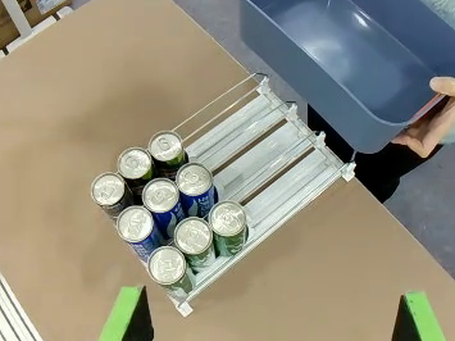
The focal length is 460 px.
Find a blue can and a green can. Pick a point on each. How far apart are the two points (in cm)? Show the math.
Blue can: pixel (194, 180), depth ≈ 63.9 cm
Green can: pixel (228, 217), depth ≈ 62.1 cm
Offset in the image plane ≈ 7.1 cm
Depth offset = 63.9 - 62.1 = 1.8 cm
Distance = √(offset in the image plane² + depth offset²) = √(7.1² + 1.8²) = 7.3 cm
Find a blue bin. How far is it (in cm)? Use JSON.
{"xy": [339, 28], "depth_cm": 66.6}
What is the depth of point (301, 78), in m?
0.59
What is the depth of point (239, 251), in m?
0.72
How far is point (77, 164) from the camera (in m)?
0.79
